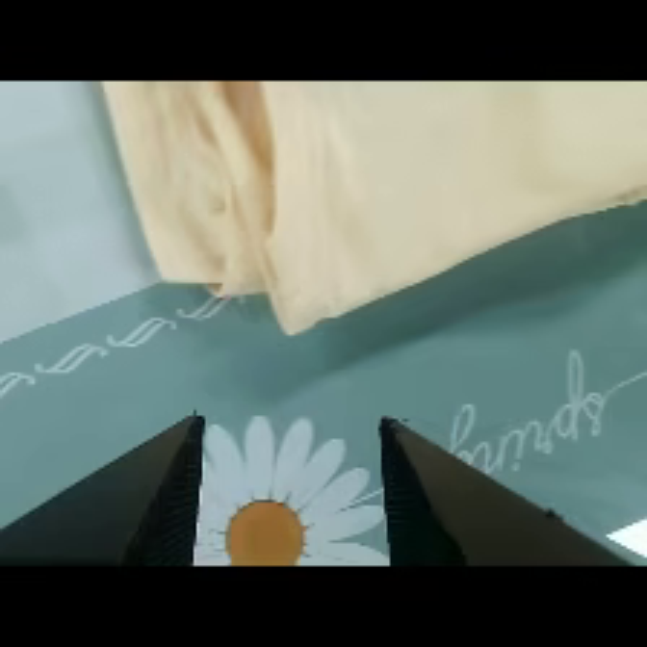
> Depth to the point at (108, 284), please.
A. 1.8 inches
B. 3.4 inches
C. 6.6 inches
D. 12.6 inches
D
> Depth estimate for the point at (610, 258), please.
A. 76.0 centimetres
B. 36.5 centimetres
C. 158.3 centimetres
B
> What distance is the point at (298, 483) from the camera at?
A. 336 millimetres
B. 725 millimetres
A
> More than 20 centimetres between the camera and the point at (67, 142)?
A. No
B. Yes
B
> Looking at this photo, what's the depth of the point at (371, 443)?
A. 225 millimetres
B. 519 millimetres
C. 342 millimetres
C
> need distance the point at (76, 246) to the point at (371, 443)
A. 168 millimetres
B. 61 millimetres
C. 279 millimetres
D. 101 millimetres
A
